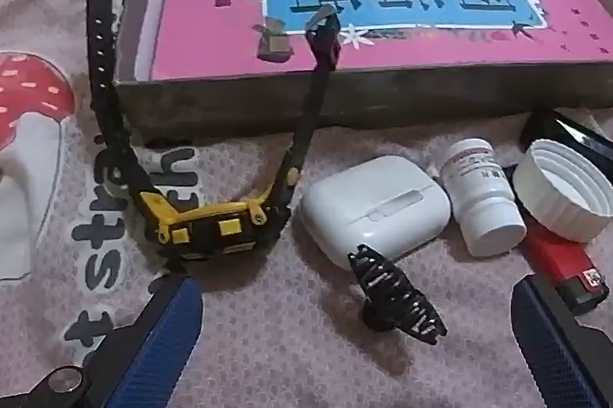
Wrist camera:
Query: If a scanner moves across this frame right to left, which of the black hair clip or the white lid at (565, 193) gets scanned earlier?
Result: the white lid
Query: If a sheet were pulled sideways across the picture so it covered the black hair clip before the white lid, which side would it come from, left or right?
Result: left
